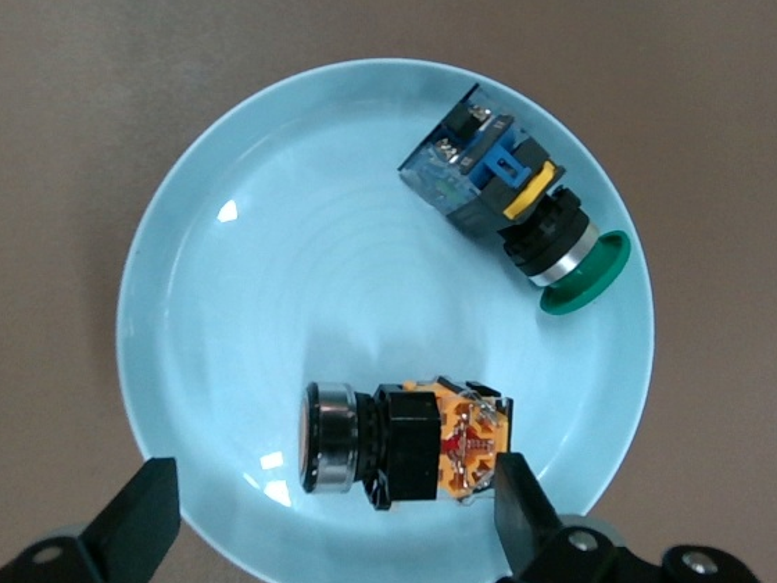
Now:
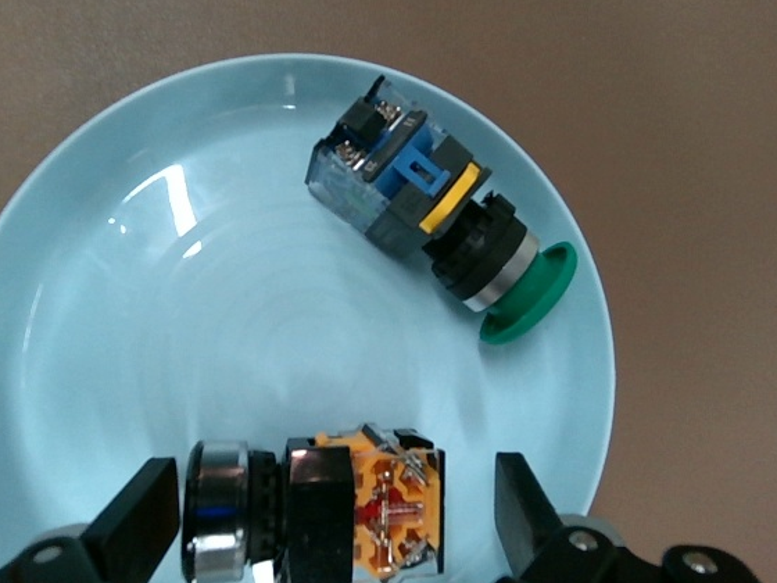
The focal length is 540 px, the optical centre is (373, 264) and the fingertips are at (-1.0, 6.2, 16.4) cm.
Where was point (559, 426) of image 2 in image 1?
[602, 387]
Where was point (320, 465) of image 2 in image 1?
[412, 406]
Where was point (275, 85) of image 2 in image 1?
[375, 85]
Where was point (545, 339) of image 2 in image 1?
[594, 312]
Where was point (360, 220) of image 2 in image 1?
[445, 203]
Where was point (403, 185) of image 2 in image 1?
[491, 178]
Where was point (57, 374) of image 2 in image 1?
[191, 321]
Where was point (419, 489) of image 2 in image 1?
[491, 429]
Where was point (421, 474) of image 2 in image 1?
[492, 416]
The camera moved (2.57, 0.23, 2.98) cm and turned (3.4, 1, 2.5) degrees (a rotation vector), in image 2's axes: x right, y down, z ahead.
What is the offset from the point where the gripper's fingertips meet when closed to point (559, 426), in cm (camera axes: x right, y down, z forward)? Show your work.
Match in image 1: (602, 387)
Lens distortion: small
Corrected for the turn = (602, 387) rotated by (-3.4, -1, -2.5) degrees = (600, 410)
Shift in x = 600 - 559 = 41 px
Pixels from centre = 600 - 373 = 227 px
Depth = (focal length * move right - pixels from centre * move ahead) / shift = (540 * 2.57 - 227 * 2.98) / 41 = (1387.8 - 676.46) / 41 = 711.34 / 41 = 17.3 cm
Right of the camera = (x - centre x) * depth / focal length = (559 - 373) * 17.3 / 540 = 6.0 cm
Down from the camera = (y - centre y) * depth / focal length = (426 - 264) * 17.3 / 540 = 5.2 cm
From the fingertips = (right, down, depth) - fingertips = (6.0, 5.2, 17.3) - (-1.0, 6.2, 16.4) = (7.0, -1.0, 0.9) cm
Between the fingers? no
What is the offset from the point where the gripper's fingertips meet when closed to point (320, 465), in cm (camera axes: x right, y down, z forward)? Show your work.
Match in image 1: (412, 406)
Lens distortion: small
Corrected for the turn = (412, 406) rotated by (-3.4, -1, -2.5) degrees = (410, 439)
Shift in x = 410 - 320 = 90 px
Pixels from centre = 410 - 373 = 37 px
Depth = (focal length * move right - pixels from centre * move ahead) / shift = (540 * 2.57 - 37 * 2.98) / 90 = (1387.8 - 110.26) / 90 = 1277.54 / 90 = 14.2 cm
Right of the camera = (x - centre x) * depth / focal length = (320 - 373) * 14.2 / 540 = -1.4 cm
Down from the camera = (y - centre y) * depth / focal length = (465 - 264) * 14.2 / 540 = 5.3 cm
From the fingertips = (right, down, depth) - fingertips = (-1.4, 5.3, 14.2) - (-1.0, 6.2, 16.4) = (-0.4, -0.9, -2.2) cm
Between the fingers? maybe
